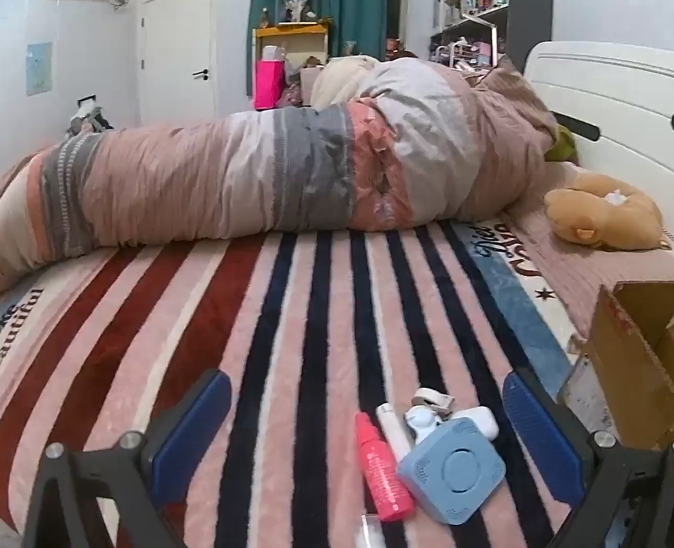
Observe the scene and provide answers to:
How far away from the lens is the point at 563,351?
363 millimetres

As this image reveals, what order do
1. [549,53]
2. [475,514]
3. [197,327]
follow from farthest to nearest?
[549,53]
[197,327]
[475,514]

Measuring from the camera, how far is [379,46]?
2.258 m

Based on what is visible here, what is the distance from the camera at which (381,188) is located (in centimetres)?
62.4

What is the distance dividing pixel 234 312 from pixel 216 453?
22.5 centimetres

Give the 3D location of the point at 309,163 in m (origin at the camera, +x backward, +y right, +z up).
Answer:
(-0.567, -0.052, 0.202)

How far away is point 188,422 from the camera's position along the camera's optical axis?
0.078 meters

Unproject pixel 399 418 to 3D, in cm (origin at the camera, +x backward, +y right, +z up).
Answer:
(-29.2, 5.9, -14.3)

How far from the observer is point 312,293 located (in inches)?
19.70

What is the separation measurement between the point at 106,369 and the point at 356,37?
113.61 inches

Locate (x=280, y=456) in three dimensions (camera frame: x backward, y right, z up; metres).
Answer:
(-0.276, -0.059, -0.178)

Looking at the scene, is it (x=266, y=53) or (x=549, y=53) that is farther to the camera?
(x=266, y=53)

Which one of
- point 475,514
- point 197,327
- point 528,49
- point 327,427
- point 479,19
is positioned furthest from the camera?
point 479,19

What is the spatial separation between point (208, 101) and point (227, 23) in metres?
0.793

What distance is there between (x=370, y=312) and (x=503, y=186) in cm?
41.5

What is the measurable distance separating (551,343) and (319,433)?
342mm

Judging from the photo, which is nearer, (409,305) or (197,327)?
(197,327)

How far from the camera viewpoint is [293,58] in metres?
2.312

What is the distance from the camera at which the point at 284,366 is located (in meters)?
0.378

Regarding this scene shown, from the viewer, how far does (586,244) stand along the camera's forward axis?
465 millimetres

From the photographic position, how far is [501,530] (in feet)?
0.630

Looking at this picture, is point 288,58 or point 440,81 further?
point 288,58

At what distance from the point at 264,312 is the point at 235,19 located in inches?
119.06
